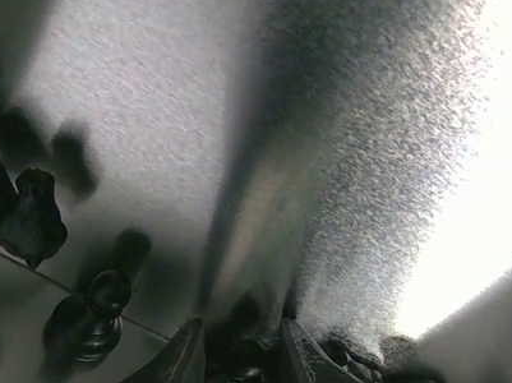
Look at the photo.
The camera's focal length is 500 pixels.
Q: With a left-right mirroring error, which side of the gripper would the knight @ column 28, row 213 show up on in the camera image, right or left?
A: Right
Q: If the gripper pushed the knight @ column 28, row 213 sideways away from itself, which way would the knight @ column 28, row 213 slide, left or right, from the camera's view?
A: Left
